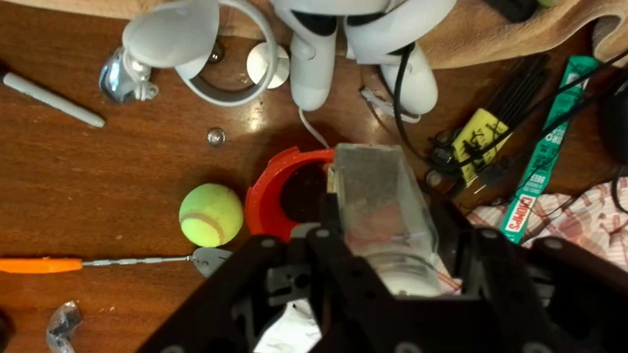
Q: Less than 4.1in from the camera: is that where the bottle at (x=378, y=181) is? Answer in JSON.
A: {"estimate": false}
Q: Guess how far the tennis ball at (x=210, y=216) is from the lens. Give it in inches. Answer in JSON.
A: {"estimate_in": 13.4}
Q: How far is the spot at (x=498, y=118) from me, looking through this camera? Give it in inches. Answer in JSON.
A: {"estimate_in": 14.8}
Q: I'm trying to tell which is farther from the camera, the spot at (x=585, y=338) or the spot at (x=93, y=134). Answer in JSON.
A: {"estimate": "spot at (x=93, y=134)"}
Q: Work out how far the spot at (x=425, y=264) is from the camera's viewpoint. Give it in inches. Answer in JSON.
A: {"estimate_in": 5.5}
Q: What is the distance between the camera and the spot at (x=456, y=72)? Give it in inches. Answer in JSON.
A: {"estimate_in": 14.6}
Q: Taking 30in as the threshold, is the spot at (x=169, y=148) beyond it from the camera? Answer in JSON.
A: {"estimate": false}
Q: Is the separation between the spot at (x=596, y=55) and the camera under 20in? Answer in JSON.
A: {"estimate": true}
